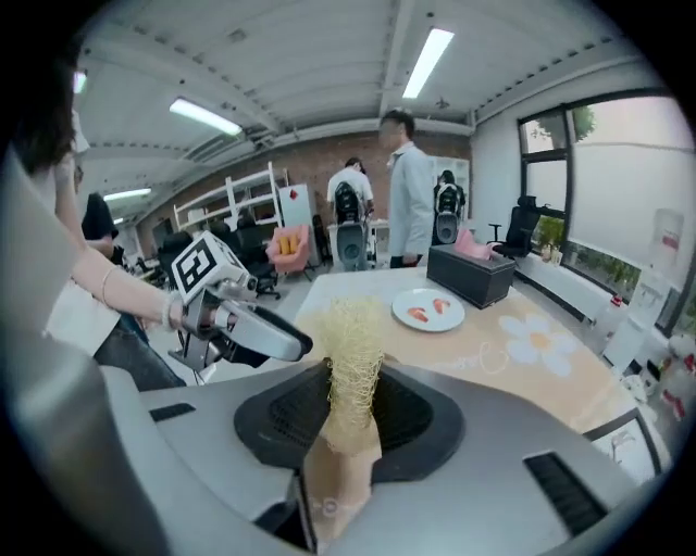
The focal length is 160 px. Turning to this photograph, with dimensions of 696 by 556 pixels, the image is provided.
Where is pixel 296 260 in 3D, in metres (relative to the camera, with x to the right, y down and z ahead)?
(-0.828, -0.302, 2.409)

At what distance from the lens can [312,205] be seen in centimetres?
290.6

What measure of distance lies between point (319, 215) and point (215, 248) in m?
3.353

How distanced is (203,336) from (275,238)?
8.860 ft

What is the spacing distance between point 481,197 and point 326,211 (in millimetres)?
3136

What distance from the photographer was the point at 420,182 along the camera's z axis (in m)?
0.711

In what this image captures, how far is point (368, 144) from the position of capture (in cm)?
263.7

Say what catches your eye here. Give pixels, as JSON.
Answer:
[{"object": "mesh scrubber", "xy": [355, 348]}]

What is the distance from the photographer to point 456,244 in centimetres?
40.8

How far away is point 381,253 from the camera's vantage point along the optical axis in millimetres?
3119

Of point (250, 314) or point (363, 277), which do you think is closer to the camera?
point (250, 314)

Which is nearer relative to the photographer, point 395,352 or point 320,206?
point 395,352

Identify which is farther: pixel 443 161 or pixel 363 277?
pixel 443 161

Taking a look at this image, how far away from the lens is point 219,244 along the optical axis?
6.90 inches

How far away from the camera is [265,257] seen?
2389 millimetres

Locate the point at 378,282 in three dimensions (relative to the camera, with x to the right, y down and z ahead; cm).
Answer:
(8.5, 0.9, 48.9)

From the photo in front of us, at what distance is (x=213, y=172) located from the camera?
9.433 feet

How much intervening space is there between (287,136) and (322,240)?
7.088 feet
